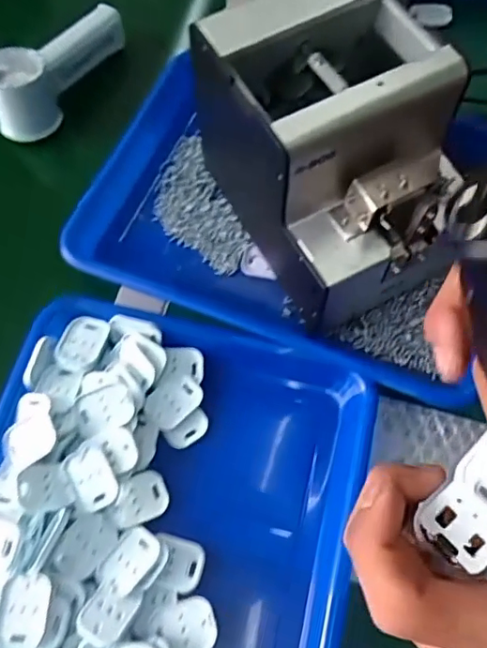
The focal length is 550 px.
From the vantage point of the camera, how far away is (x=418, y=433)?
0.389 metres

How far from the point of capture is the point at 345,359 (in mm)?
379

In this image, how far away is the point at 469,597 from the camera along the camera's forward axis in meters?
0.185

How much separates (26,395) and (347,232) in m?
0.242

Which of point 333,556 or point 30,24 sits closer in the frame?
point 333,556

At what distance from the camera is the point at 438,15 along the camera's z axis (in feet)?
1.807

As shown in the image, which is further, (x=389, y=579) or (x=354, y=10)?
(x=354, y=10)

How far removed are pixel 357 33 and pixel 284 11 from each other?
0.056 metres

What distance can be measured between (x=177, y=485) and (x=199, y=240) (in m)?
0.195

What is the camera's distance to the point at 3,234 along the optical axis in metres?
0.762

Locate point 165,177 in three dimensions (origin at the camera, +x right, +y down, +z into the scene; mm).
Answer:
(-67, -126, 475)

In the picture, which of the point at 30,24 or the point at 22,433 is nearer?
the point at 22,433

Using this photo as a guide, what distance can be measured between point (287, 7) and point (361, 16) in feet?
0.167

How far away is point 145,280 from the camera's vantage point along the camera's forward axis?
0.415 metres

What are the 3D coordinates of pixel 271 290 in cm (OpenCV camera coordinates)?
(2.2, -2.6, 43.4)

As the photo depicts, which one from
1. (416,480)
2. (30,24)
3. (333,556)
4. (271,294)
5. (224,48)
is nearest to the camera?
(416,480)

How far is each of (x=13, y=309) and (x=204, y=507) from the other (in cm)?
55.4

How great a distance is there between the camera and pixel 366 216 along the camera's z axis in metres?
0.349

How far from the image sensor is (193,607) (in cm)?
33.6

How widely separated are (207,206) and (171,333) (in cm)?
12.5

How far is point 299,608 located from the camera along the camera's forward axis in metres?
0.352

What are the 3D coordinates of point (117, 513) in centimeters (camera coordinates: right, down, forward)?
(-8.3, 12.5, 35.9)

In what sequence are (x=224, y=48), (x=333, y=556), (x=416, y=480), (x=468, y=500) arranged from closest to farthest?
(x=468, y=500)
(x=416, y=480)
(x=224, y=48)
(x=333, y=556)
